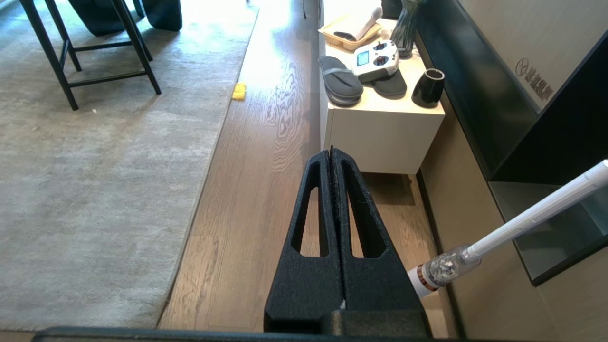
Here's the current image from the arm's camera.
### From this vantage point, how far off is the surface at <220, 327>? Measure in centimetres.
92.5

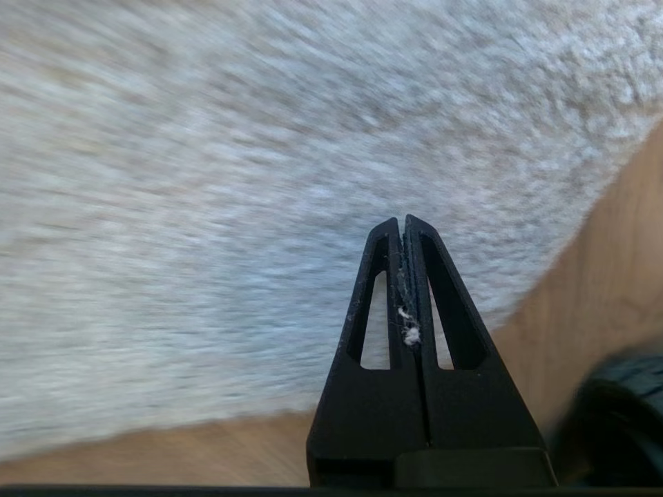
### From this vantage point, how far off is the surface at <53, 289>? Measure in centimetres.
14.3

